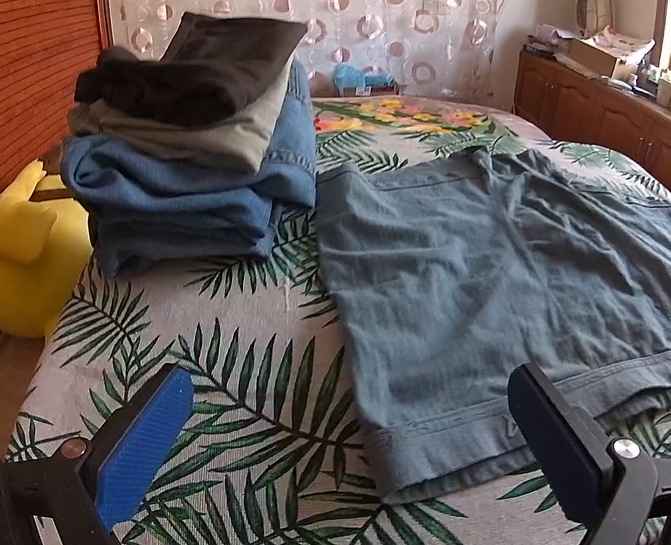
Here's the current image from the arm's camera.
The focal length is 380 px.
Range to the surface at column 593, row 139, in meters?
About 1.411 meters.
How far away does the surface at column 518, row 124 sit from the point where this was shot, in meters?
About 1.294 meters.
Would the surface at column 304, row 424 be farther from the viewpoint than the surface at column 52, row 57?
No.
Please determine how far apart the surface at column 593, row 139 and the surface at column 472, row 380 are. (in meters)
About 1.811 meters.
